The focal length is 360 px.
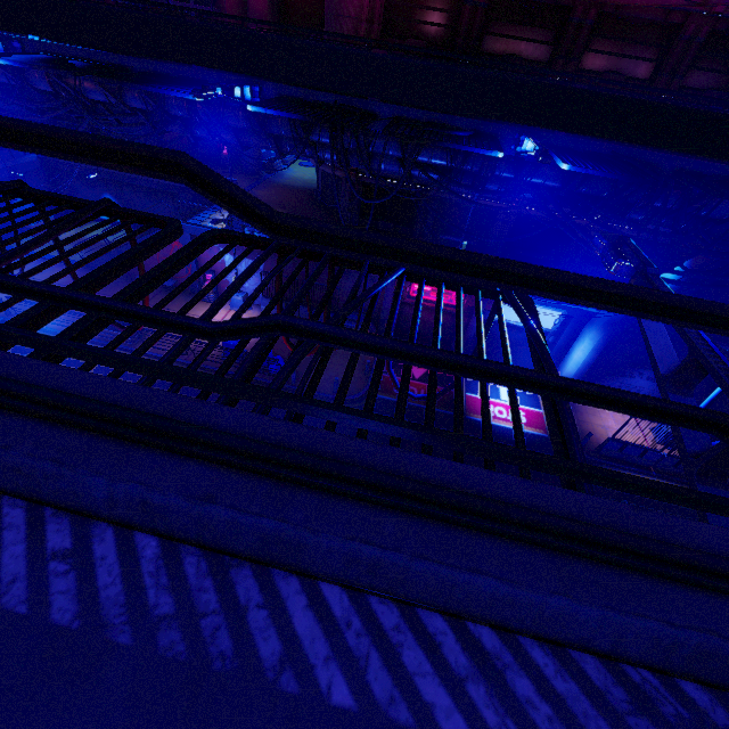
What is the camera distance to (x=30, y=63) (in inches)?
375

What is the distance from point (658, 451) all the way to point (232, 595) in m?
22.3

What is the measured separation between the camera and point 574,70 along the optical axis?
18188 millimetres

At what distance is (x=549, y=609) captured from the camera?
40.8 inches

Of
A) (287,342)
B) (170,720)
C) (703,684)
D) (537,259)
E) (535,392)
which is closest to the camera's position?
(535,392)

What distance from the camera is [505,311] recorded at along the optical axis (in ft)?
67.5

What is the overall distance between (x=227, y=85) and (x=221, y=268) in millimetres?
15144

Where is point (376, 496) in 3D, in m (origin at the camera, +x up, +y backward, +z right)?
(-0.41, -1.12, 0.04)

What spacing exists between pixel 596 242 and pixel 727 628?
138 inches

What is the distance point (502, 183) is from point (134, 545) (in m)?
14.6

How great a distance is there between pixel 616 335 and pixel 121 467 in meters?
21.8

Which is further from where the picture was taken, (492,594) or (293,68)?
(492,594)

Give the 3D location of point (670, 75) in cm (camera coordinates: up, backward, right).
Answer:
(1402, -1770, 1485)

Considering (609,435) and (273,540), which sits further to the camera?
(609,435)

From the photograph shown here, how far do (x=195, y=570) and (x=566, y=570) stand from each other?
3.61ft

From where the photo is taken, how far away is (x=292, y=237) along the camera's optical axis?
67 centimetres

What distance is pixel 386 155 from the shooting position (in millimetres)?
12141

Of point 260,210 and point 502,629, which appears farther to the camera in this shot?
point 502,629

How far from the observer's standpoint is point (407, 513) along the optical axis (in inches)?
45.1

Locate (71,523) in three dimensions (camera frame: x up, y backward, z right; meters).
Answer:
(-0.50, -1.14, -0.91)

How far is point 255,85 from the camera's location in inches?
409

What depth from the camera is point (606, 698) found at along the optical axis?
98 cm

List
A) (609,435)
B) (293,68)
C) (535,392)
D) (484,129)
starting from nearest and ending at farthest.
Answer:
(293,68), (535,392), (484,129), (609,435)
